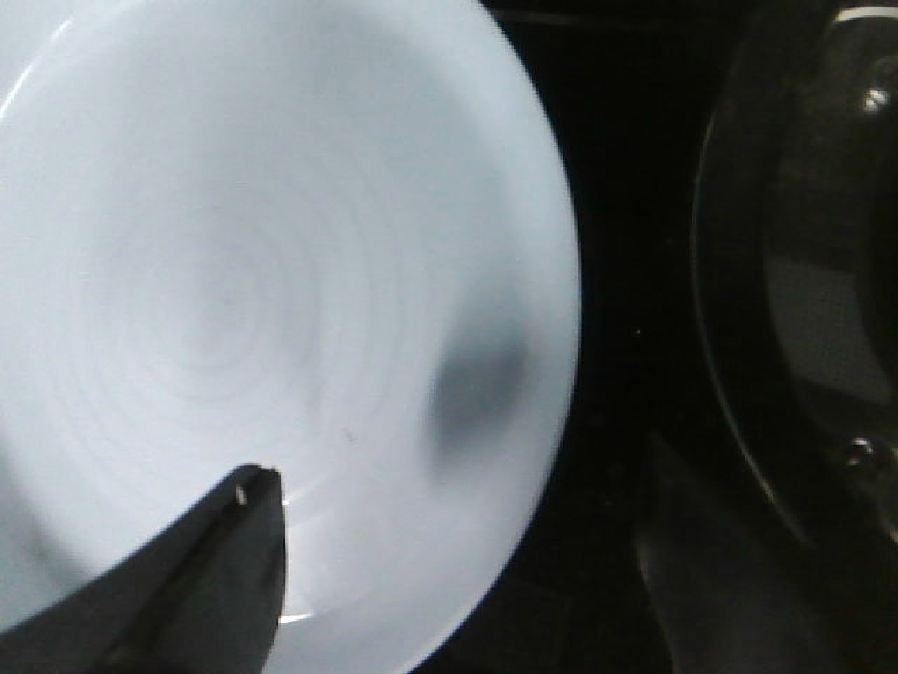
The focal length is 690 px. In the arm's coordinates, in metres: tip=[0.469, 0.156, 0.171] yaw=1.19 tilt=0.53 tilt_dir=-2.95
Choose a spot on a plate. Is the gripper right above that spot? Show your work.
Plate: pixel (288, 253)
Going straight down, the gripper lands at: (495, 489)
Offset right in the picture ≈ -0.048 m
Offset up in the picture ≈ 0.052 m
Picture right, in the arm's axes = (cos(yaw), sin(yaw)) = (cos(1.19), sin(1.19)) = (0.372, 0.928)
Picture up, in the arm's axes = (-sin(yaw), cos(yaw)) = (-0.928, 0.372)
Move = offset right × picture right + offset up × picture up = -0.048 × (0.372, 0.928) + 0.052 × (-0.928, 0.372) = (-0.066, -0.025) m
Goal = tip + move = (0.469, 0.156) + (-0.066, -0.025) = (0.403, 0.131) m
Distance to move = √((-0.066)² + (-0.025)²) = 0.071 m
Lined up (within 0.02 m)? 0.071 ≥ 0.02, so no
